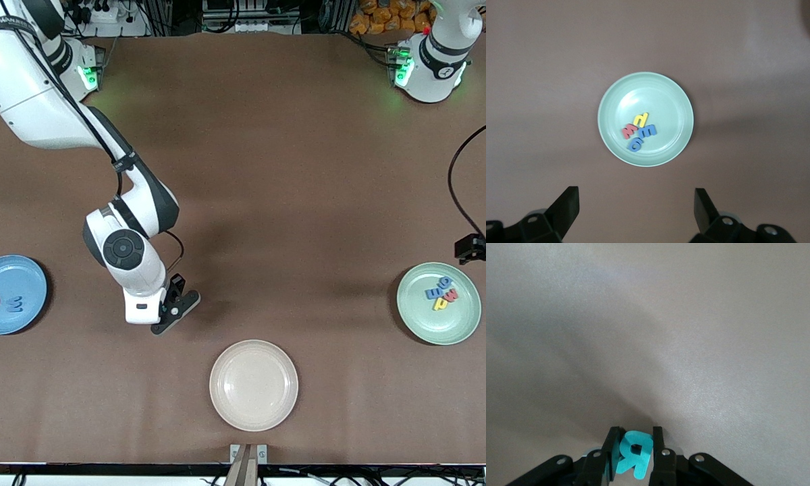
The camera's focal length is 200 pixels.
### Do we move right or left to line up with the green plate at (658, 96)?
Right.

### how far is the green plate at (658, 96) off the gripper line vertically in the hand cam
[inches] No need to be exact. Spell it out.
Up: four inches.

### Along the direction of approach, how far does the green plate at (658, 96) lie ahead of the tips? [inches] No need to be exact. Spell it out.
Ten inches.

